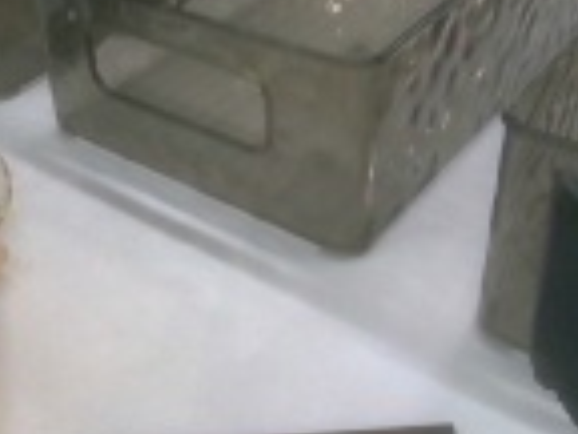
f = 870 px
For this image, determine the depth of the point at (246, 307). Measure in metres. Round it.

0.29 m

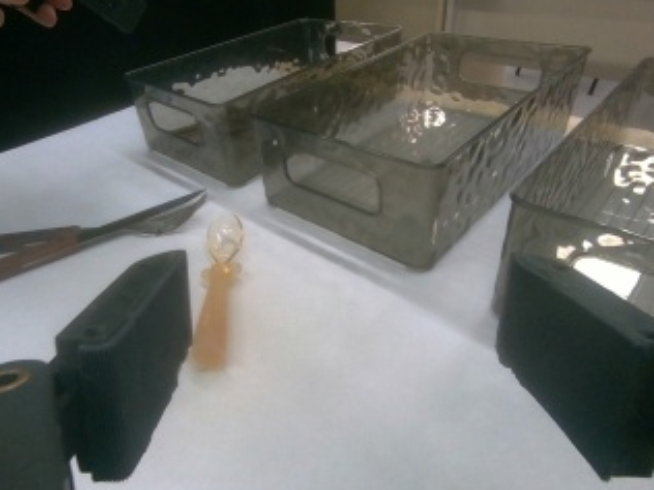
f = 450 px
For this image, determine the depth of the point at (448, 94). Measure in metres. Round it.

0.49 m

